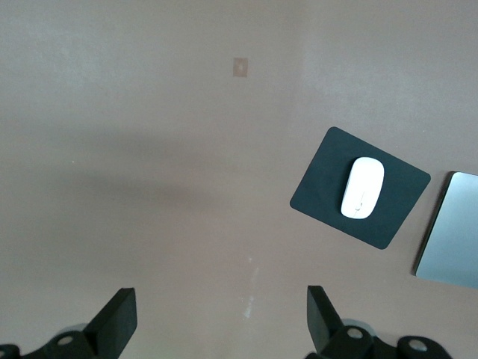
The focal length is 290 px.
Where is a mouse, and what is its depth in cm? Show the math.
Position in the image: (367, 172)
Edges: (354, 218), (372, 158)
Apparent size = √((372 − 354)² + (218 − 158)²) = 63 px
Real size ≈ 11.0 cm
Depth = focal length × real size / apparent size = 290 × 11.0 / 63 = 50.6 cm
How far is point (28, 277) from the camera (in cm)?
58.7
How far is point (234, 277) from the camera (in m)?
0.569
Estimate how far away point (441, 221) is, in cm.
51.7
